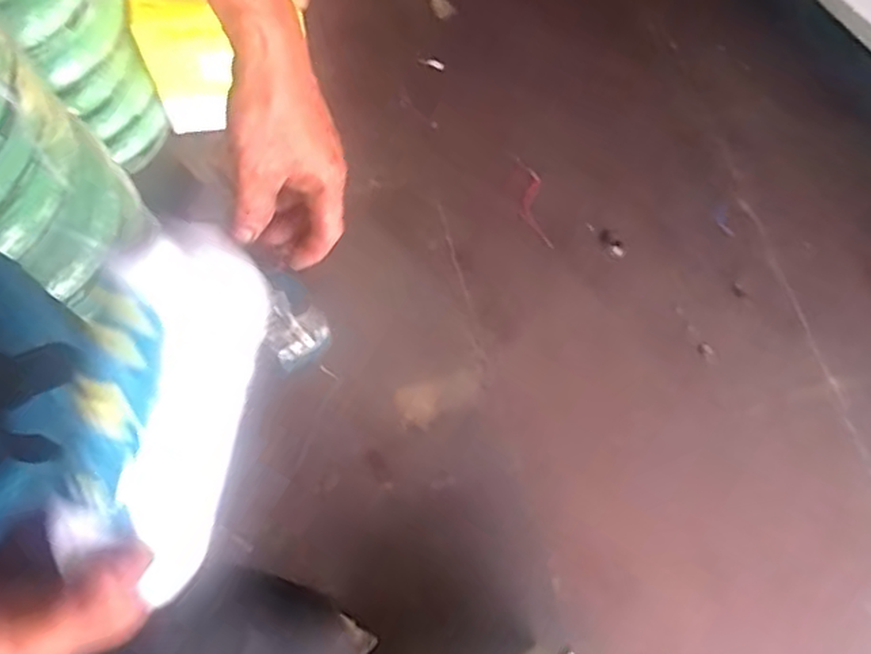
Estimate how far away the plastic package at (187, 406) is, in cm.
31.9
